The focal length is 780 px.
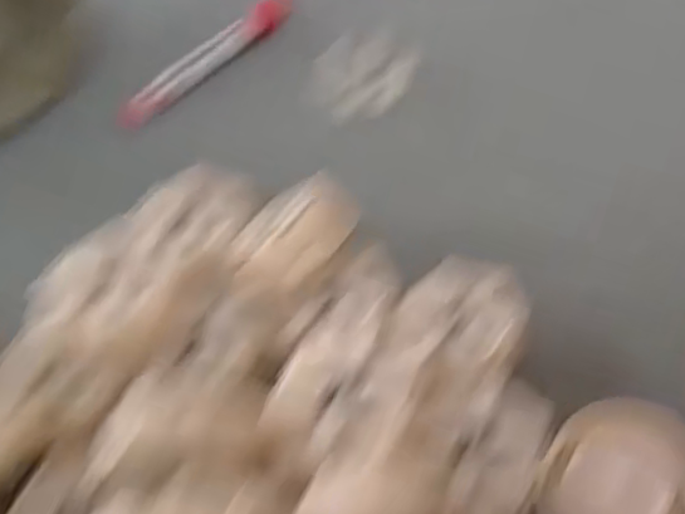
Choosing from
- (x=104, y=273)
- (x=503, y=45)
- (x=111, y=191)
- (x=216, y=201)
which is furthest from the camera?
(x=503, y=45)

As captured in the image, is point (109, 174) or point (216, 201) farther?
point (109, 174)

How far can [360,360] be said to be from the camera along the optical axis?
342mm

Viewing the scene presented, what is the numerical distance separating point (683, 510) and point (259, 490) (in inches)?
6.78

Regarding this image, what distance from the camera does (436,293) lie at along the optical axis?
380 millimetres

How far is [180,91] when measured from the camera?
52.6 centimetres

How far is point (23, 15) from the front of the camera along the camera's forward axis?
52.1 cm

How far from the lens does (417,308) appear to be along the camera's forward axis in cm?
37.6

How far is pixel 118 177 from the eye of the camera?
1.628 feet

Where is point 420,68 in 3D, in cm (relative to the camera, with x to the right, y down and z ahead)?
(5.4, -12.4, 52.6)

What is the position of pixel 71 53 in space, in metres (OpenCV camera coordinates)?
(-0.170, -0.129, 0.544)

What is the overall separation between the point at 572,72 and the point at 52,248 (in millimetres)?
377

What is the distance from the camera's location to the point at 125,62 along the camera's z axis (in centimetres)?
55.8

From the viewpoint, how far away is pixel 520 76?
588mm

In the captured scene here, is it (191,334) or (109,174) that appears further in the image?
(109,174)

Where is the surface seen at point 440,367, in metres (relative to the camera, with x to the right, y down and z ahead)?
(0.046, 0.052, 0.357)

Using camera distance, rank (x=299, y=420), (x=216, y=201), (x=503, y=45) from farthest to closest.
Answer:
1. (x=503, y=45)
2. (x=216, y=201)
3. (x=299, y=420)

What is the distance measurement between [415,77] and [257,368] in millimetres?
240

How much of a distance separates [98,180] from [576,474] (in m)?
0.331

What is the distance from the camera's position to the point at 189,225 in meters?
0.433

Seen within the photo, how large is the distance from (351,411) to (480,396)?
0.066 metres

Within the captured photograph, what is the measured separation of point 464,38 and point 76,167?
0.283 meters

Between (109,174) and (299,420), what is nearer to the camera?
(299,420)
